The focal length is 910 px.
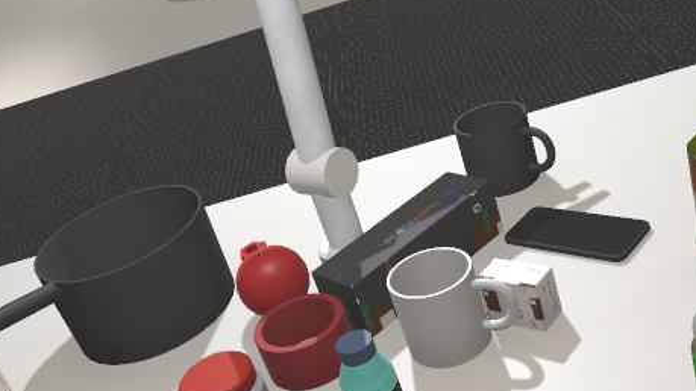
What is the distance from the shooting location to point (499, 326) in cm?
82.0

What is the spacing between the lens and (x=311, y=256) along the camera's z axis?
1.084 meters

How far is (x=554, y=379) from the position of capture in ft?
2.522

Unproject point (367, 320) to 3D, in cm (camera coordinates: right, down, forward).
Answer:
(2.0, 12.3, 89.2)

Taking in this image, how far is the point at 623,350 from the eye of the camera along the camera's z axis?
0.774 metres

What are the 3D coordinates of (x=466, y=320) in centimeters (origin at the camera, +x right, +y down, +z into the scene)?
(10.6, 11.2, 80.9)

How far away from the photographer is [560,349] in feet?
2.627

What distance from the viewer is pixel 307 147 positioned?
0.953 m

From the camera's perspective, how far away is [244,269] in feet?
3.160

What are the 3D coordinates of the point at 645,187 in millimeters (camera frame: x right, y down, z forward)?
(324, -9, 992)

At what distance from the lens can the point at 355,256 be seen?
91.9cm

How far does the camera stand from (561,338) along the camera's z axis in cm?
81.3
